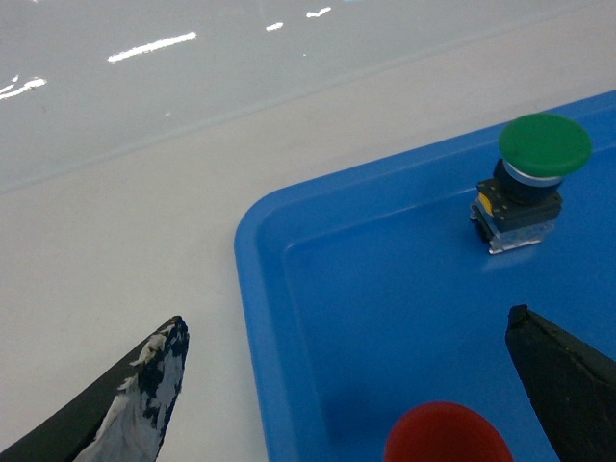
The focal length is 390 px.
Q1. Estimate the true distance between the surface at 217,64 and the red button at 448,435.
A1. My estimate is 325 mm.

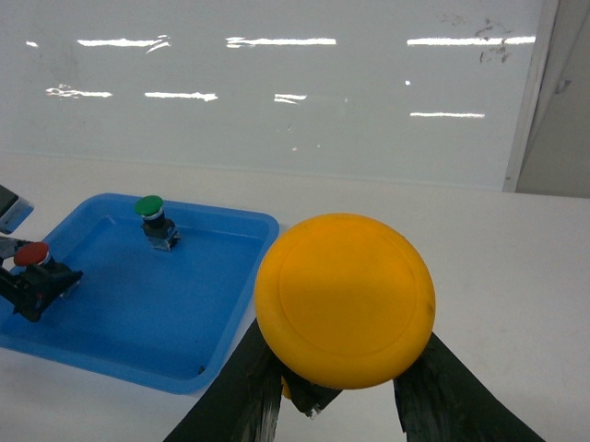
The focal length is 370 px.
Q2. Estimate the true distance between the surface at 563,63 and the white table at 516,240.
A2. My estimate is 253 mm.

